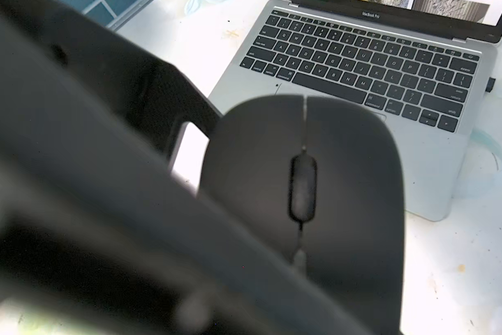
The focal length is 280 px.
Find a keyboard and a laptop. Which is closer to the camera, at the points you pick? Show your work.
Keyboard: pixel (408, 78), depth ≈ 33.1 cm
Laptop: pixel (381, 25), depth ≈ 37.1 cm
Depths: 33.1 < 37.1
Answer: keyboard
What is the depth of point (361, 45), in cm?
36.3
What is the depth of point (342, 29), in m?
0.379
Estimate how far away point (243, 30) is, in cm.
41.7
